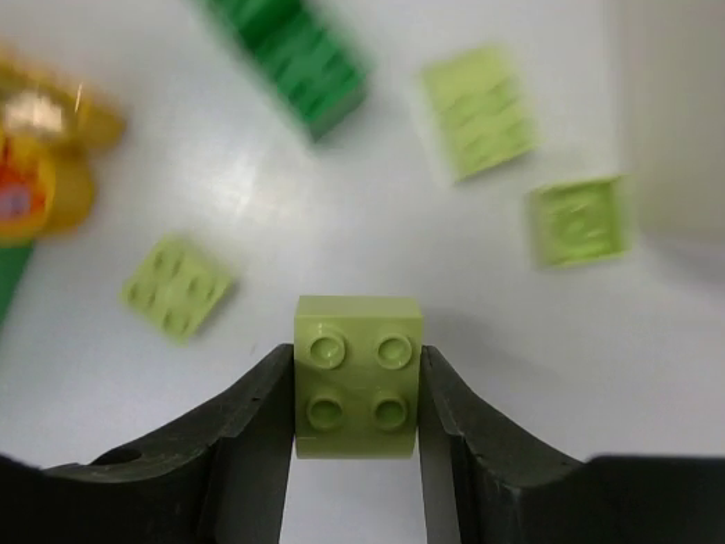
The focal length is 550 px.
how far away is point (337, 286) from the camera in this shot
22.1 cm.
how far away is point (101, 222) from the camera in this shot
21.6 cm.
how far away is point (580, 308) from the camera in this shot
22.5 cm.
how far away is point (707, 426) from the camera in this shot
23.1 cm.
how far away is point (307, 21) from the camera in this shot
17.6 cm.
